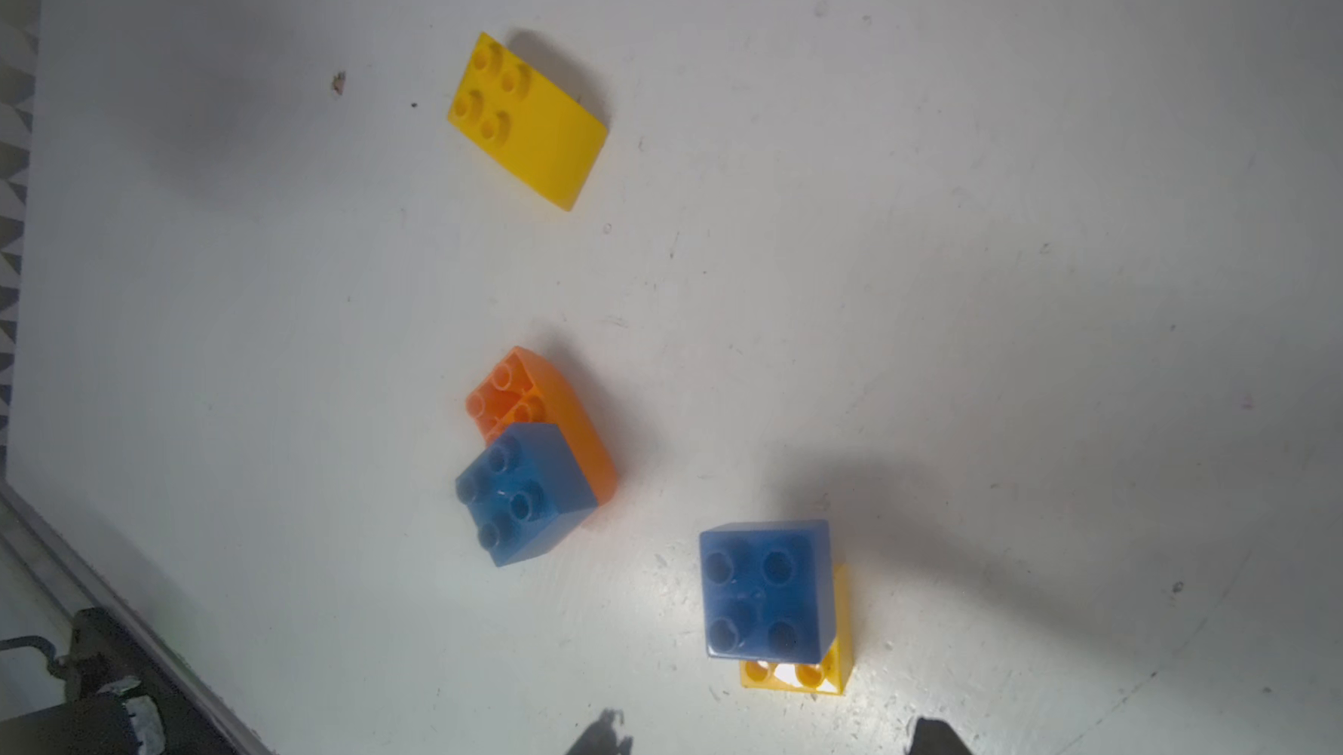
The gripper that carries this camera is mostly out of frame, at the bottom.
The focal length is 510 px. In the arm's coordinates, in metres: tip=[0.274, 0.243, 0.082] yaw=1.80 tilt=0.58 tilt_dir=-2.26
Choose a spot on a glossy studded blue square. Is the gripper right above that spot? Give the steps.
Glossy studded blue square: pixel (764, 590)
Spot straight below the gripper: (780, 682)
Gap right in the image ≈ -0.005 m
Gap up in the image ≈ 0.020 m
Image right, in the arm's axes = (cos(yaw), sin(yaw)) = (cos(1.80), sin(1.80)) = (-0.227, 0.974)
Image up, in the arm's axes = (-sin(yaw), cos(yaw)) = (-0.974, -0.227)
Move = gap right × image right + gap up × image up = -0.005 × (-0.227, 0.974) + 0.020 × (-0.974, -0.227) = (-0.018, -0.009) m
Goal = tip + move = (0.274, 0.243) + (-0.018, -0.009) = (0.256, 0.234) m
Distance to move = √((-0.018)² + (-0.009)²) = 0.02012 m
Lined up (within 0.02 m)? 0.02012 ≥ 0.02, so no
